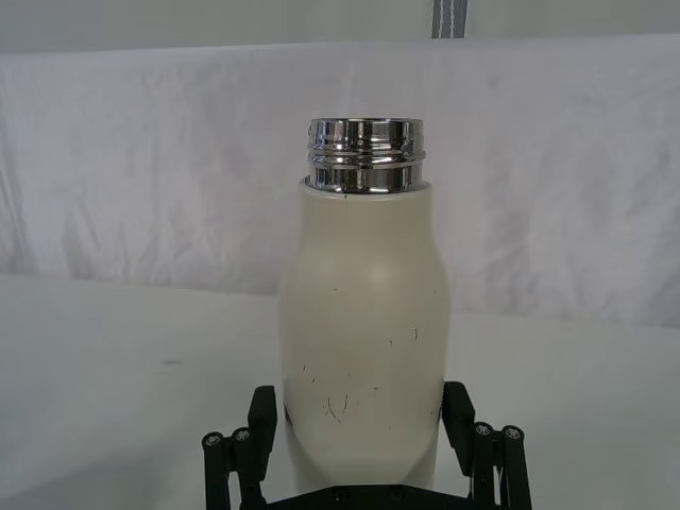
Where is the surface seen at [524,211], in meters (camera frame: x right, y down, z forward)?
(0.220, -0.061, 0.510)

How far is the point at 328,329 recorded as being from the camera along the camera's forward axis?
13.7 centimetres

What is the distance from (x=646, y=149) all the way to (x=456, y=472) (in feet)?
1.375

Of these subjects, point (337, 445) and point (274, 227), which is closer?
point (337, 445)

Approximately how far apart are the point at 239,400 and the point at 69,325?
0.889 feet

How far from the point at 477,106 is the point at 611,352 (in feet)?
0.986

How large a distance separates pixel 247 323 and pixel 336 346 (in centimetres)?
37.1

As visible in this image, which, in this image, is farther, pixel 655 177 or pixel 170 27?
pixel 170 27

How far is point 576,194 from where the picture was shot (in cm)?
49.3

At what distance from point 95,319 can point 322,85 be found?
394 millimetres

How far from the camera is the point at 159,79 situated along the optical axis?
537 mm

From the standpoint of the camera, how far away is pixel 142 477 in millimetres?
277

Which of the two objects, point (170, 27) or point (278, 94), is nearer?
point (278, 94)

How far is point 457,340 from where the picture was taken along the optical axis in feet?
1.461

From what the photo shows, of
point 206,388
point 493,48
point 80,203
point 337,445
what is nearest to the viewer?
point 337,445

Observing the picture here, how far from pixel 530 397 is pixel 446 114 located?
1.056 ft

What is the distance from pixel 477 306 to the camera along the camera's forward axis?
1.843 feet

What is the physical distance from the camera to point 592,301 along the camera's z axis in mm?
532

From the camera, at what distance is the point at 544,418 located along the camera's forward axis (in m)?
0.327

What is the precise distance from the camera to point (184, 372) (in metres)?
0.394

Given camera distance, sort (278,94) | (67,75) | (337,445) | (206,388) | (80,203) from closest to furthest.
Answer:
(337,445), (206,388), (278,94), (67,75), (80,203)

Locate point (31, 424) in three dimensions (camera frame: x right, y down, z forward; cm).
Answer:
(-24.8, 12.9, 32.8)

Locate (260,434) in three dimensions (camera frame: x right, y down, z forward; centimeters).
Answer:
(-3.1, 6.3, 15.3)
